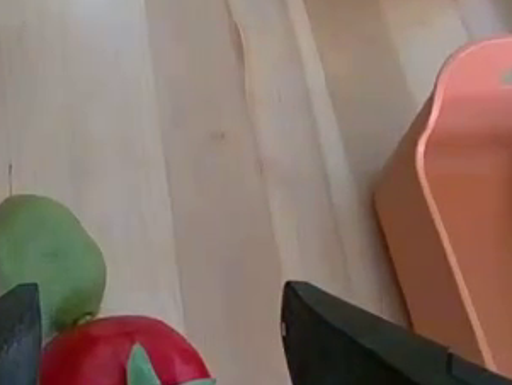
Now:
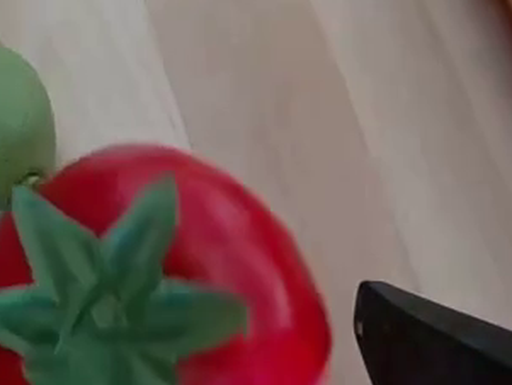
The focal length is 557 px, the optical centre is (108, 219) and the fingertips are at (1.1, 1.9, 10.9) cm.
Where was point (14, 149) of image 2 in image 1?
[81, 300]
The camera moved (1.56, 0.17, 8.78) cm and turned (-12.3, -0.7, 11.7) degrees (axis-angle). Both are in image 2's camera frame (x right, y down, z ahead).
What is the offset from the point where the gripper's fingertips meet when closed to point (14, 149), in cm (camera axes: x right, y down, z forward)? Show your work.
Match in image 1: (81, 300)
Lens distortion: small
Without the rotation = (81, 300) rotated by (12.3, 0.7, -11.7) degrees = (93, 184)
Parallax in x = 93 - 14 = 79 px
Pixels from centre = 93 - 108 = -15 px
Depth = (focal length · move right - pixels from centre · move ahead) / parallax = (557 · 1.56 - (-15) · 8.78) / 79 = (868.92 - (-131.7)) / 79 = 1000.62 / 79 = 12.7 cm
Right of the camera = (x - centre x) · depth / focal length = (14 - 108) · 12.7 / 557 = -2.1 cm
Down from the camera = (y - centre y) · depth / focal length = (149 - 219) · 12.7 / 557 = -1.6 cm
From the fingertips = (right, down, depth) - fingertips = (-2.1, -1.6, 12.7) - (1.1, 1.9, 10.9) = (-3.2, -3.5, 1.8) cm
Between the fingers? no
